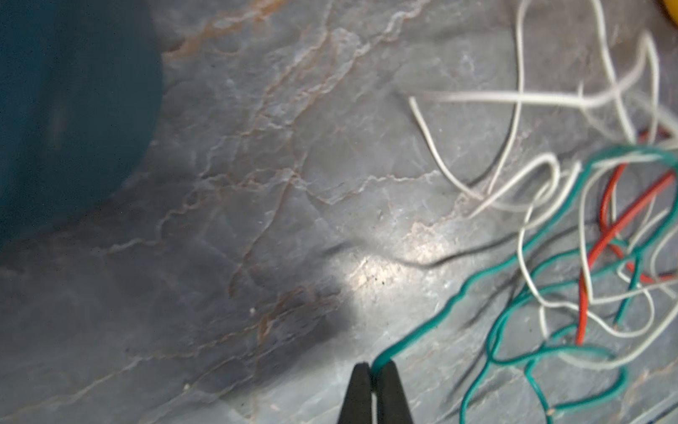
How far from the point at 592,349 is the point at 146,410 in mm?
220

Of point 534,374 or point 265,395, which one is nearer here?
point 265,395

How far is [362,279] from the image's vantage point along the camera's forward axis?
0.374 ft

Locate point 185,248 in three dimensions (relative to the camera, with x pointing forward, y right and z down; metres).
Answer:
(0.100, -0.050, 0.012)

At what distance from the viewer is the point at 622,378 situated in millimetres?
160

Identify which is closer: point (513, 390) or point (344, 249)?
point (344, 249)

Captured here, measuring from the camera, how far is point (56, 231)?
0.092 m

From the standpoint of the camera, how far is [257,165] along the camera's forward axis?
100mm

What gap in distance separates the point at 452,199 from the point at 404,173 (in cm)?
2.5

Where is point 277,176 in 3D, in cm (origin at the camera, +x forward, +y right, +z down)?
(10.2, -2.1, -1.2)

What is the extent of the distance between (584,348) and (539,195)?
9.5 centimetres

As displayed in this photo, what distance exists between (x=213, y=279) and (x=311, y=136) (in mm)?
57

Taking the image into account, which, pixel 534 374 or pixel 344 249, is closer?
pixel 344 249

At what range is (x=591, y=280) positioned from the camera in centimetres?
14.1

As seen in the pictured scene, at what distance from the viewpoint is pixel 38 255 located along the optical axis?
0.302ft

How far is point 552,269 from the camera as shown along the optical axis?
5.28 inches

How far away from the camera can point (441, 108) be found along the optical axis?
10.9 centimetres

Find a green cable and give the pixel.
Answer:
[422,327]
